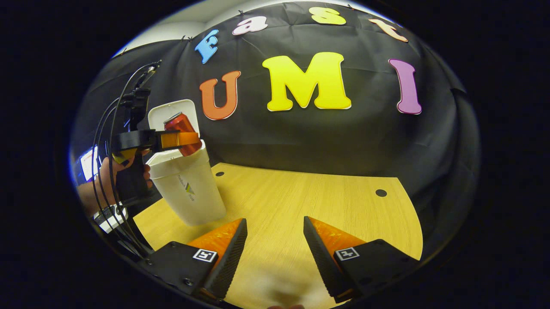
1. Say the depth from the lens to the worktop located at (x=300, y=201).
about 49.1 cm
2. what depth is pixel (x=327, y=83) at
about 44.5 cm
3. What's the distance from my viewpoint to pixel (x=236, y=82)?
about 57.6 cm
